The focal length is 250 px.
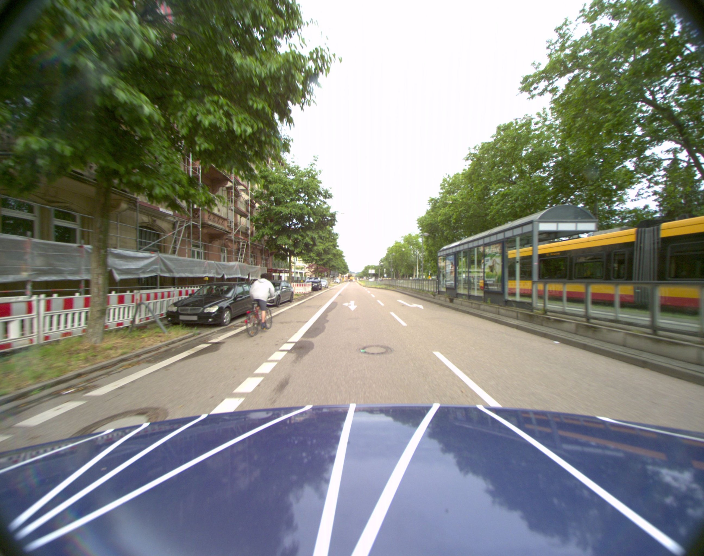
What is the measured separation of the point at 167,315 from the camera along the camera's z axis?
7776 mm

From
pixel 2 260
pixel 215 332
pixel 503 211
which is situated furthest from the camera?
pixel 503 211

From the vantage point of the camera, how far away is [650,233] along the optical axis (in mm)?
9198

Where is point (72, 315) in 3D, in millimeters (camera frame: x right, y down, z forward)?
(-6285, 769, 5539)

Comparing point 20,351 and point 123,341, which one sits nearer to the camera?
point 20,351

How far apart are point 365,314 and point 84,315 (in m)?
8.58

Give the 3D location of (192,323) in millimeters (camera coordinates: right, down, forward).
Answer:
(-4736, 1264, 7281)

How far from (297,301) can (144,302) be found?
10.9 metres

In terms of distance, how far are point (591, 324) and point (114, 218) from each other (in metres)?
15.3

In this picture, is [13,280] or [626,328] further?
[13,280]

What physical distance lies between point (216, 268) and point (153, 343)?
7920 millimetres

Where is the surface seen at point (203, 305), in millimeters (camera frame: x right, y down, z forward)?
(-4917, 795, 8109)

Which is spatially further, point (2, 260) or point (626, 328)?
point (2, 260)

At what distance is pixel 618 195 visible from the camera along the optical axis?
23872 mm

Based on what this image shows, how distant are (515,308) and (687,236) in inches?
247

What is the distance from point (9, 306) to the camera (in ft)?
21.5

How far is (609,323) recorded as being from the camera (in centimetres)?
504

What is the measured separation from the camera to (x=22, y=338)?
643cm

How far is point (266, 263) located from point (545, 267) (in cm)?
2422

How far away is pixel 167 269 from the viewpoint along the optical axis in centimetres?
974

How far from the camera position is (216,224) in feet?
48.4

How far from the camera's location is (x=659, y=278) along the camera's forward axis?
8856mm

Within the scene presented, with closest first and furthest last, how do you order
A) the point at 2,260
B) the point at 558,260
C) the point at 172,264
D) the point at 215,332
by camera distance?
1. the point at 2,260
2. the point at 215,332
3. the point at 172,264
4. the point at 558,260
